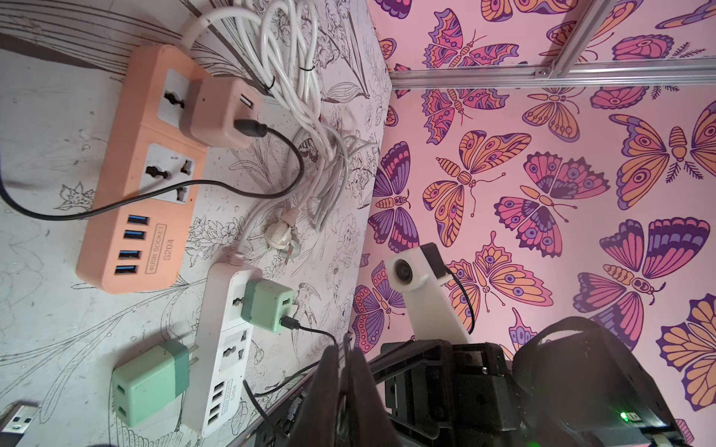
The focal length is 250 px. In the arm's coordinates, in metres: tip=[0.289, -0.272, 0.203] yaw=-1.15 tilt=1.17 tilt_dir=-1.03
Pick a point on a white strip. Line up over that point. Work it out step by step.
White strip: at (221, 348)
Where the gripper would land: (105, 267)
Error right in the picture ≈ 0.061 m
Error up in the picture ≈ -0.119 m
Picture right, in the arm's axes = (cos(yaw), sin(yaw)) = (cos(-1.15), sin(-1.15)) = (0.408, -0.913)
Picture up, in the arm's axes = (-sin(yaw), cos(yaw)) = (0.913, 0.408)
Move = error right × picture right + error up × picture up = 0.061 × (0.408, -0.913) + (-0.119) × (0.913, 0.408) = (-0.084, -0.104) m
New position = tip + move = (0.289, -0.272) + (-0.084, -0.104) = (0.205, -0.376) m
Distance to move = √((-0.084)² + (-0.104)²) = 0.134 m
Lined up already (within 0.02 m)? 0.134 ≥ 0.02, so no
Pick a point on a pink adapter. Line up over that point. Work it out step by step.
Pink adapter: at (218, 112)
Where the gripper would land: (105, 267)
Error right in the picture ≈ 0.065 m
Error up in the picture ≈ 0.085 m
Picture right, in the arm's axes = (cos(yaw), sin(yaw)) = (cos(-1.15), sin(-1.15)) = (0.408, -0.913)
Picture up, in the arm's axes = (-sin(yaw), cos(yaw)) = (0.913, 0.408)
Move = error right × picture right + error up × picture up = 0.065 × (0.408, -0.913) + 0.085 × (0.913, 0.408) = (0.104, -0.025) m
New position = tip + move = (0.289, -0.272) + (0.104, -0.025) = (0.393, -0.297) m
Distance to move = √(0.104² + (-0.025)²) = 0.107 m
Lined up already (within 0.02 m)? 0.107 ≥ 0.02, so no
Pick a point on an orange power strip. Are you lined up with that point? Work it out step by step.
Orange power strip: at (127, 216)
Where the gripper would land: (105, 267)
Error right in the picture ≈ 0.018 m
Error up in the picture ≈ 0.026 m
Picture right, in the arm's axes = (cos(yaw), sin(yaw)) = (cos(-1.15), sin(-1.15)) = (0.408, -0.913)
Picture up, in the arm's axes = (-sin(yaw), cos(yaw)) = (0.913, 0.408)
Move = error right × picture right + error up × picture up = 0.018 × (0.408, -0.913) + 0.026 × (0.913, 0.408) = (0.031, -0.006) m
New position = tip + move = (0.289, -0.272) + (0.031, -0.006) = (0.320, -0.278) m
Distance to move = √(0.031² + (-0.006)²) = 0.032 m
Lined up (within 0.02 m)? 0.032 ≥ 0.02, so no
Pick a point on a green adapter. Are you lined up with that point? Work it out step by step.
Green adapter: at (264, 303)
Where the gripper would land: (105, 267)
Error right in the picture ≈ 0.095 m
Error up in the picture ≈ -0.083 m
Picture right, in the arm's axes = (cos(yaw), sin(yaw)) = (cos(-1.15), sin(-1.15)) = (0.408, -0.913)
Picture up, in the arm's axes = (-sin(yaw), cos(yaw)) = (0.913, 0.408)
Move = error right × picture right + error up × picture up = 0.095 × (0.408, -0.913) + (-0.083) × (0.913, 0.408) = (-0.037, -0.121) m
New position = tip + move = (0.289, -0.272) + (-0.037, -0.121) = (0.252, -0.393) m
Distance to move = √((-0.037)² + (-0.121)²) = 0.127 m
Lined up (within 0.02 m)? 0.127 ≥ 0.02, so no
